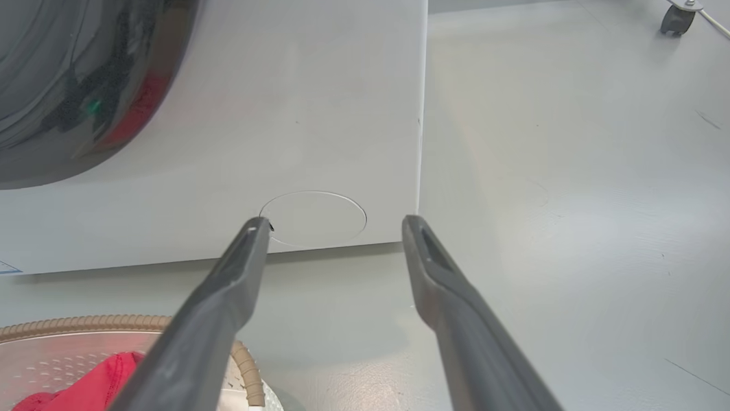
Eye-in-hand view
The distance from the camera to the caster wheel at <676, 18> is 65.5 centimeters.
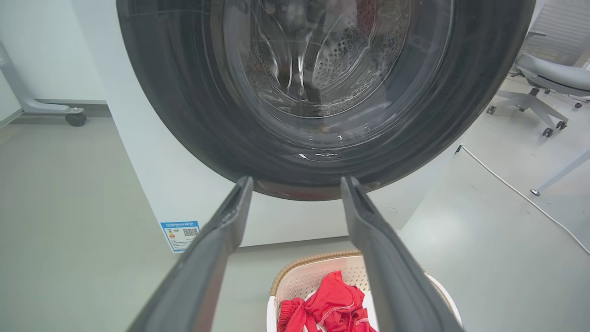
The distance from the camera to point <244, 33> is 27.4 centimeters.
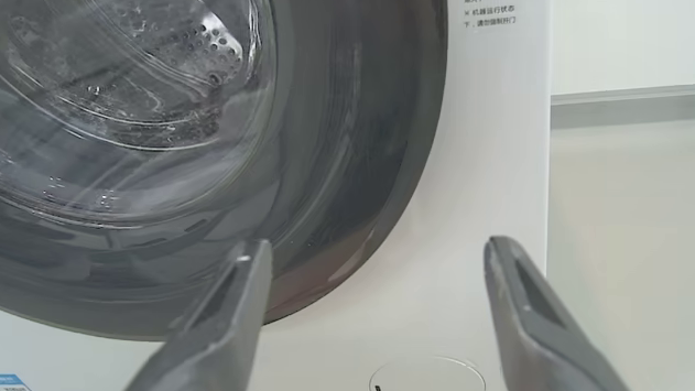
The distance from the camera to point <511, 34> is 33.6 centimeters.
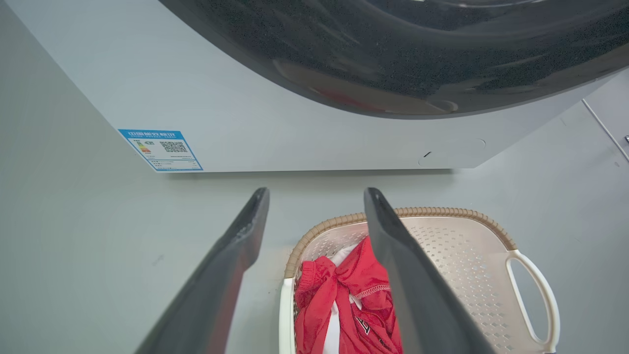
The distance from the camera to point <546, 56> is 20.1 centimeters.
